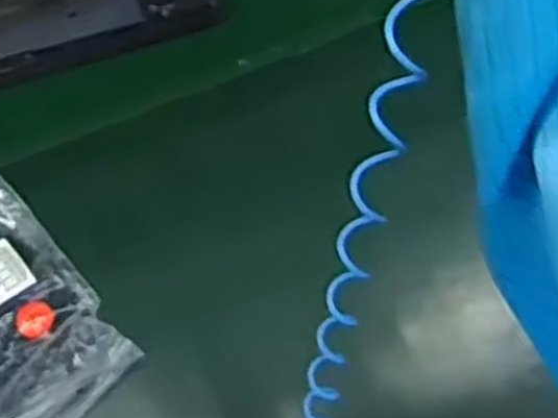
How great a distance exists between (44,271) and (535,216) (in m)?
0.404

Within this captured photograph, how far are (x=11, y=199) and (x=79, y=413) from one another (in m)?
0.160

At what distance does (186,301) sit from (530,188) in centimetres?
37.8

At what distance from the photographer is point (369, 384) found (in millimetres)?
534

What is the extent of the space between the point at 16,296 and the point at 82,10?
252mm

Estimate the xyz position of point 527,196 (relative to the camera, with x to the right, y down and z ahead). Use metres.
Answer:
(0.058, -0.004, 0.222)

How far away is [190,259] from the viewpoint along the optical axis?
0.576 m

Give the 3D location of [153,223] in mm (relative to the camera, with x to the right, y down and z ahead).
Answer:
(-89, 11, 576)

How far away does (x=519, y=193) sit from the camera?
223 millimetres

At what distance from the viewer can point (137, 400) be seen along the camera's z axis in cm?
53.8

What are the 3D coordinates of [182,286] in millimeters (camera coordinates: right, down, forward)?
(-69, 53, 573)

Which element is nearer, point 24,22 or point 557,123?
point 557,123

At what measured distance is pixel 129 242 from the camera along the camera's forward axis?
0.575 metres

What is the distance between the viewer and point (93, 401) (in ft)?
1.745

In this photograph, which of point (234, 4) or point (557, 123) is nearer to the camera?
point (557, 123)

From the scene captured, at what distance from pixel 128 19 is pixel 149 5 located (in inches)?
0.81

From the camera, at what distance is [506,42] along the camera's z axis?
20.0 centimetres

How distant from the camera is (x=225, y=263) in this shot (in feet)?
1.898

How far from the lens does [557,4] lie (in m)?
0.190

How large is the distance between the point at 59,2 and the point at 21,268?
0.792 ft

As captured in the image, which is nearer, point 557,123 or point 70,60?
point 557,123
